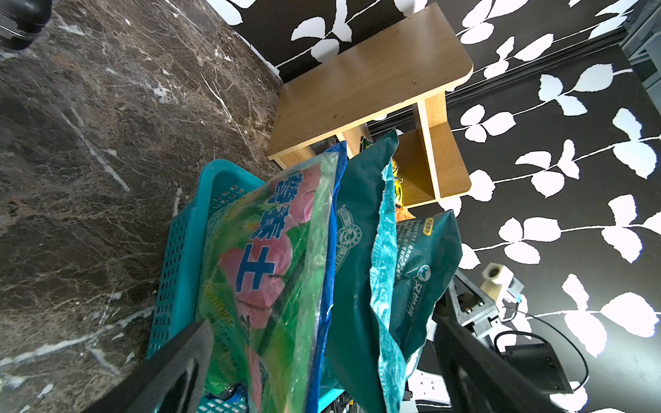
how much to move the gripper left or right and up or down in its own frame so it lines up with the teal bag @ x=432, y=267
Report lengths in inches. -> Right: 3.7 inches; down: 2.0 inches
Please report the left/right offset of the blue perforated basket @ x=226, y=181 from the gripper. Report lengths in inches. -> Left: 4.1 inches
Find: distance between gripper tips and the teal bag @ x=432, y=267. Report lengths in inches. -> 5.6 inches
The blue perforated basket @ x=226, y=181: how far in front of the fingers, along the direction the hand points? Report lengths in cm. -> 16.7 centimeters
